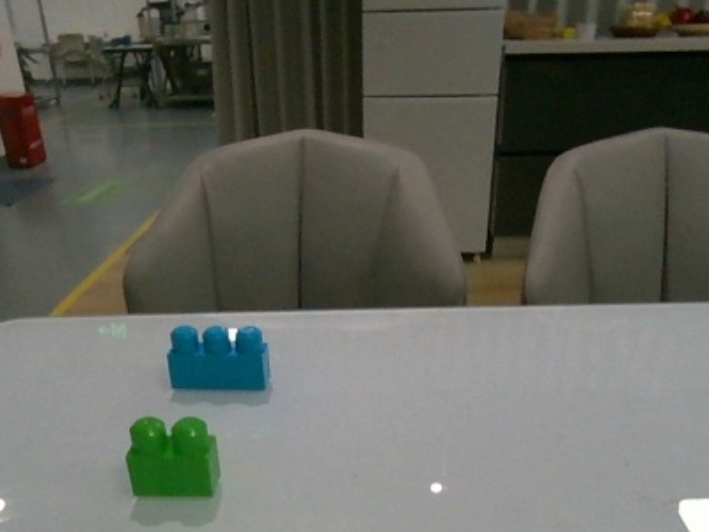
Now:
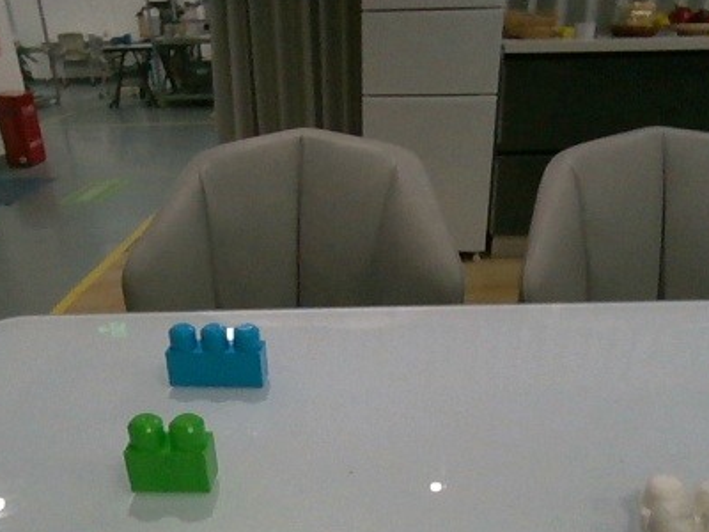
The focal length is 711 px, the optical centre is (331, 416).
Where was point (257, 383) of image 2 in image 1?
[260, 386]
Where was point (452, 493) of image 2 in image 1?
[454, 495]
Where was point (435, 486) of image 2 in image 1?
[435, 487]
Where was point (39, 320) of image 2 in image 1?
[40, 322]
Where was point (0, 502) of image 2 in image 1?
[1, 505]
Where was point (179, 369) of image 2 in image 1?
[181, 372]
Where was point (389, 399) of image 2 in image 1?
[391, 402]
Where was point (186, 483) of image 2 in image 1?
[189, 487]
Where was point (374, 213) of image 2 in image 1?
[376, 215]
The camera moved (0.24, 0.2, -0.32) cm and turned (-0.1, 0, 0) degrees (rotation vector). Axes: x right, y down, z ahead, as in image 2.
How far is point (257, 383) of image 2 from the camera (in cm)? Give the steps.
Same point in image 1: (260, 386)
Lens distortion: small
With the camera's turn undone = (260, 386) rotated by (0.1, 0, 0) degrees = (260, 385)
Parallax in x = 260 - 257 = 3 px, too small to triangulate
Depth by eye ~ 70.2 cm
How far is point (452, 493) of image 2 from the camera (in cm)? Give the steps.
Same point in image 1: (454, 495)
Lens distortion: small
With the camera's turn undone = (454, 495) rotated by (0.1, 0, 0) degrees = (454, 494)
Parallax in x = 454 - 452 = 2 px, too small to triangulate
Depth by eye ~ 54.7 cm
